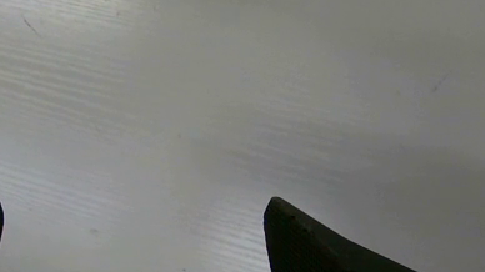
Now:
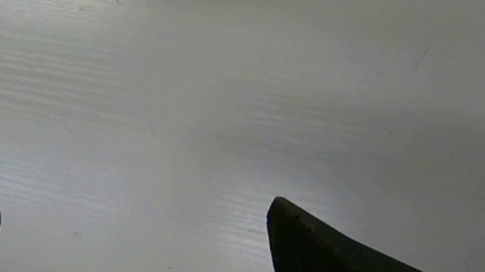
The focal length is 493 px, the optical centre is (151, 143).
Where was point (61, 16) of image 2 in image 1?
[98, 19]
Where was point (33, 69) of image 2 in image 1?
[66, 68]
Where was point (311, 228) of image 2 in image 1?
on the gripper
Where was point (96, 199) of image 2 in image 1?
[117, 198]
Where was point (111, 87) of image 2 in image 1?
[141, 91]
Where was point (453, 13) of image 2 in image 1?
[472, 43]
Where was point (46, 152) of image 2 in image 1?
[72, 149]
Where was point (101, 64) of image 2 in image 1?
[133, 67]
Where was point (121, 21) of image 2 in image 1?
[156, 28]
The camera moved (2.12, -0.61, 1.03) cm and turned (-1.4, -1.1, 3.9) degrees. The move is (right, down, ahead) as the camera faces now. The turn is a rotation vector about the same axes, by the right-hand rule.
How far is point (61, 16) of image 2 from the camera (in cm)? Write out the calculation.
Same point in image 1: (98, 19)
Lens distortion: small
With the camera's turn undone = (98, 19) rotated by (1.4, 1.1, -3.9) degrees = (98, 10)
Shift in x = 98 − 61 = 37 px
Pixels from centre = 98 − 151 = -53 px
Depth = (focal length × move right − pixels from centre × move ahead) / shift = (493 × 2.12 − (-53) × 1.03) / 37 = (1045.16 − (-54.59)) / 37 = 1099.75 / 37 = 29.7 cm
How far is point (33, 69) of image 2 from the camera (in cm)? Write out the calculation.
Same point in image 1: (66, 68)
Lens distortion: small
With the camera's turn undone = (66, 68) rotated by (1.4, 1.1, -3.9) degrees = (70, 62)
Shift in x = 70 − 33 = 37 px
Pixels from centre = 70 − 151 = -81 px
Depth = (focal length × move right − pixels from centre × move ahead) / shift = (493 × 2.12 − (-81) × 1.03) / 37 = (1045.16 − (-83.43)) / 37 = 1128.59 / 37 = 30.5 cm
